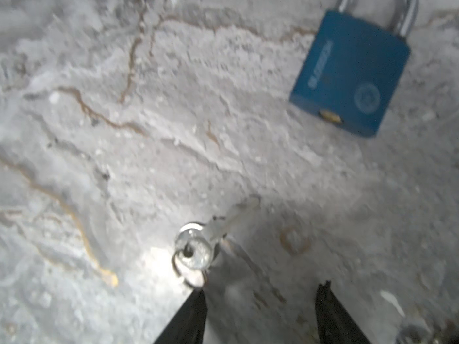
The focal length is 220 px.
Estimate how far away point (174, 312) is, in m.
0.100
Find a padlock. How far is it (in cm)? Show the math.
Location: (347, 81)
Opposite edges: (318, 30), (404, 67)
Size in the image = √((404 − 318)² + (67 − 30)²) = 94 px
Real size ≈ 3.5 cm
Depth = focal length × real size / size in the image = 220 × 3.5 / 94 = 8.2 cm
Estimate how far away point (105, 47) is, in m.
0.099
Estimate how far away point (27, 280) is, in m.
0.101
